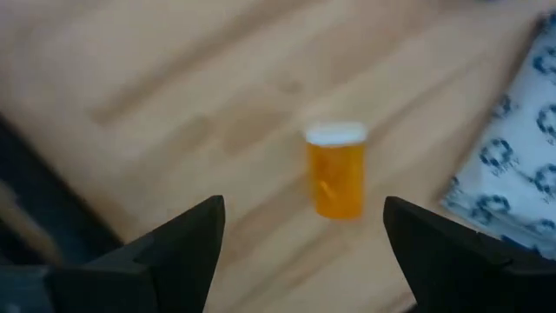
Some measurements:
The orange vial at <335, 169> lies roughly 12.3 cm from the fingertips.
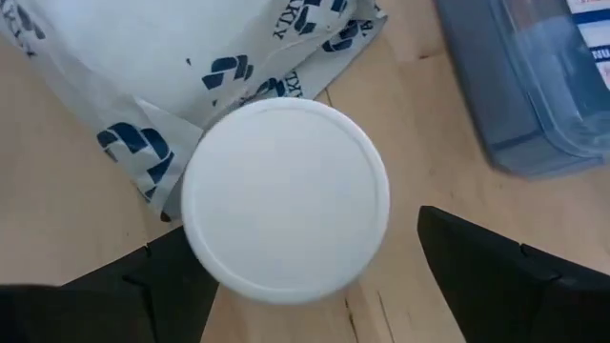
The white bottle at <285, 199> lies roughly 5.3 cm from the fingertips.
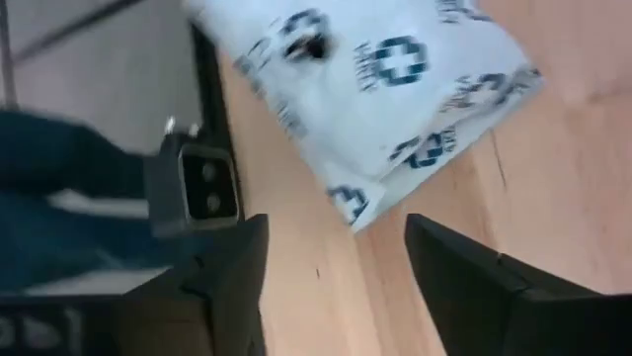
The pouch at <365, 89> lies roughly 6.6 cm from the fingertips.
